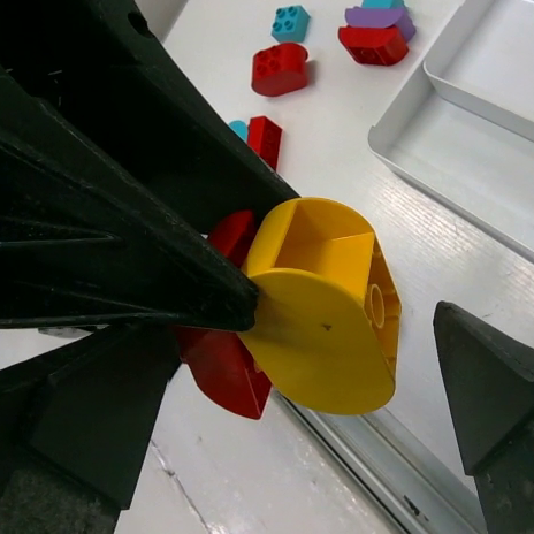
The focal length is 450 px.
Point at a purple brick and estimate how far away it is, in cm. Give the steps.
Location: (359, 16)
Edge pixels: (348, 9), (415, 26)
Apparent size = sqrt((415 - 348)^2 + (26 - 9)^2) = 69 px
Physical size: about 6.6 cm
Depth = focal length * physical size / apparent size = 450 * 6.6 / 69 = 43.0 cm
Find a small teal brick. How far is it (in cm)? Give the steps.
Location: (292, 18)
Edge pixels: (273, 24), (307, 24)
Apparent size = 307 - 273 = 34 px
Physical size: about 3.7 cm
Depth = focal length * physical size / apparent size = 450 * 3.7 / 34 = 49.0 cm
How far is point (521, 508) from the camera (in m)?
0.086
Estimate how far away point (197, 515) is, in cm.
44.4
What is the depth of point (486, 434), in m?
0.103
